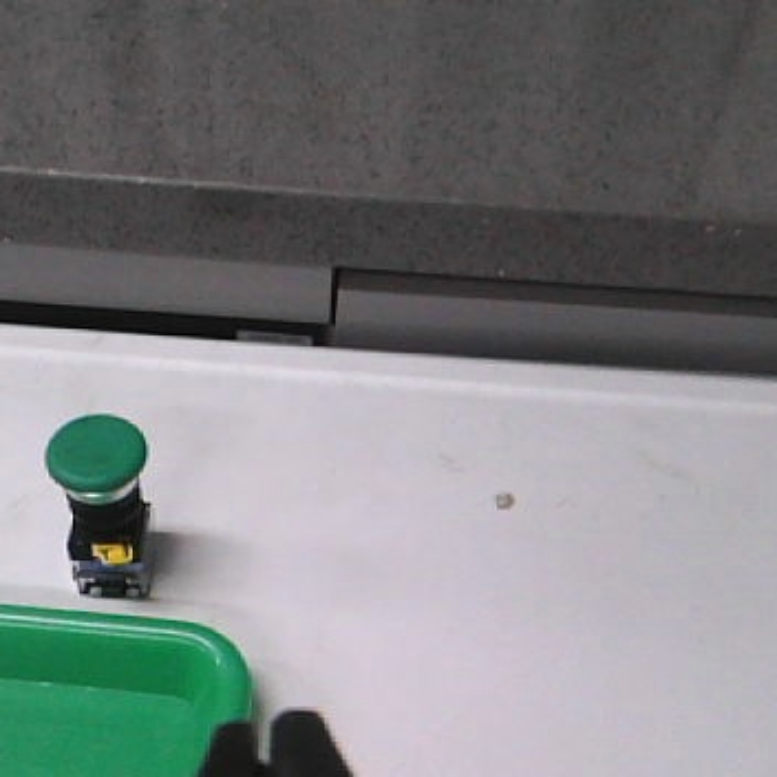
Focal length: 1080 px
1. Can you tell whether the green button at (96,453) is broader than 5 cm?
No
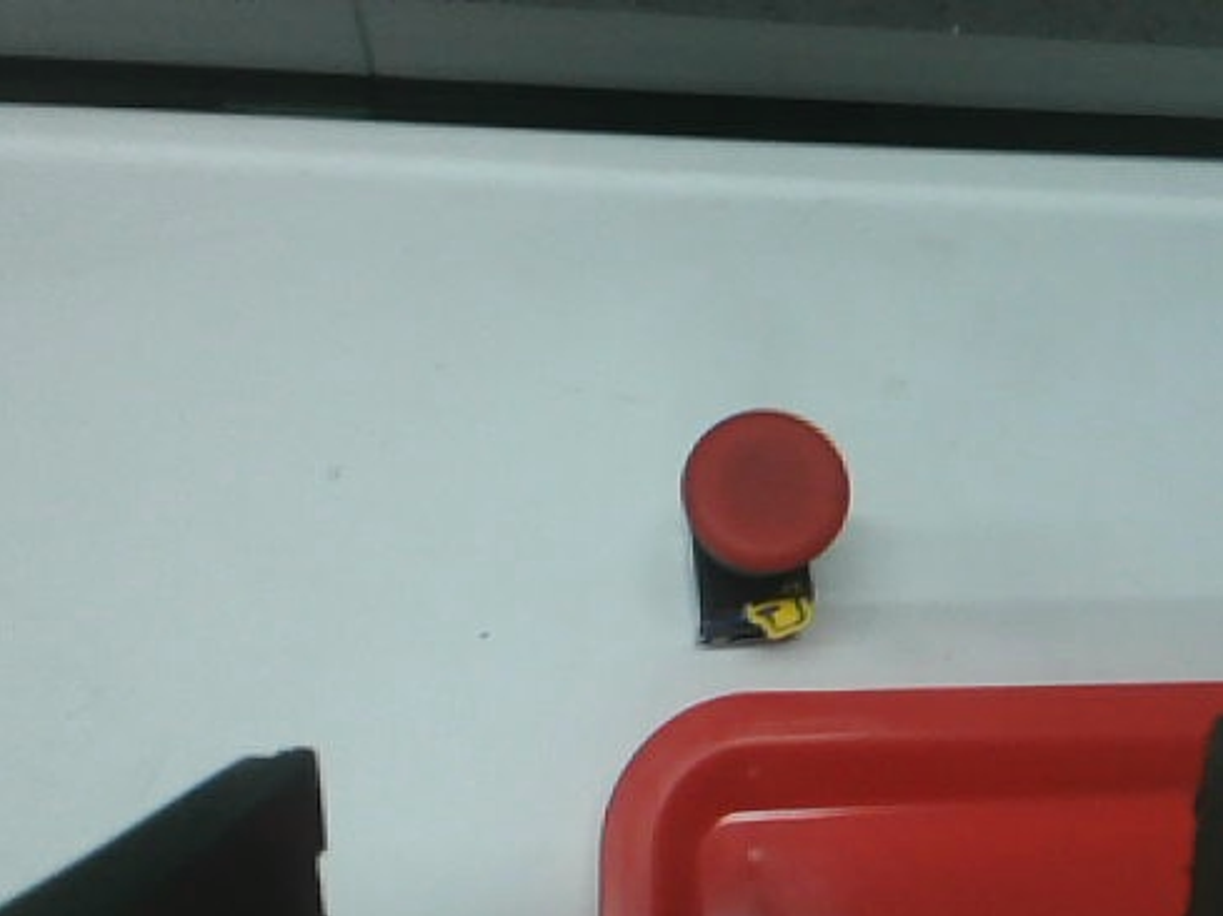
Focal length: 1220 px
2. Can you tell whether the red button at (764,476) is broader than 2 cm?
Yes
